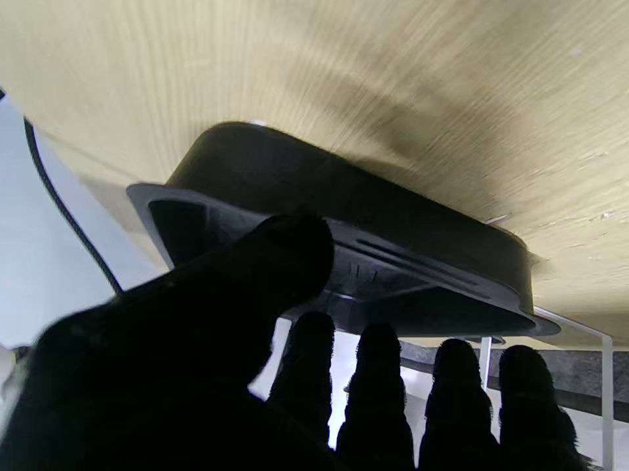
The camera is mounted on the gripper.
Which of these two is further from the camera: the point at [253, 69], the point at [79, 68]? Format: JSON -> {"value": "point at [79, 68]"}
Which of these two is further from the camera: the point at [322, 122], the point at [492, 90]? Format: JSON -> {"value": "point at [322, 122]"}
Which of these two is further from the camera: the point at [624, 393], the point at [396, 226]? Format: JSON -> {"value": "point at [624, 393]"}
